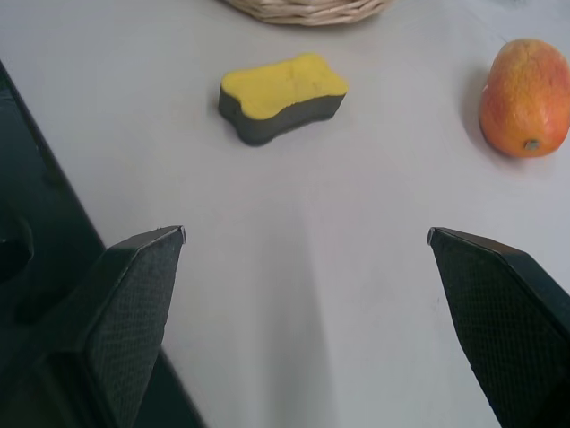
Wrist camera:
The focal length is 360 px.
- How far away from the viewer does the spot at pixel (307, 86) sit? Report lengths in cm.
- 21.0 cm
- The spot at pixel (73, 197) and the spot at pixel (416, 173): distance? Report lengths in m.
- 0.210 m
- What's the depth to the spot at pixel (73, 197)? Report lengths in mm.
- 184 mm
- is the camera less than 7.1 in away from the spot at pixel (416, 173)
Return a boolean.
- false
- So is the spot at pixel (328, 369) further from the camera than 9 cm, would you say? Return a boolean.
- true
